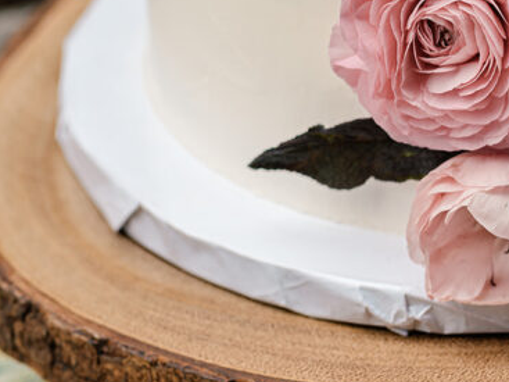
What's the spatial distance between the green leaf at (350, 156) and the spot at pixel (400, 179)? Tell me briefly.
Somewhere around 14 millimeters.
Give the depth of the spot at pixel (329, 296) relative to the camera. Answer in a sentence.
That's 742 millimeters.
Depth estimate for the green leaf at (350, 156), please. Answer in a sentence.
It's about 735 millimeters away.
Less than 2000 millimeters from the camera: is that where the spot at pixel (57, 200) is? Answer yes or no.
yes
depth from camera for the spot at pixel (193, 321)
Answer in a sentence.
The depth is 747 millimeters.
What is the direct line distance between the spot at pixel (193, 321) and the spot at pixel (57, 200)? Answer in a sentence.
My estimate is 81 millimeters.
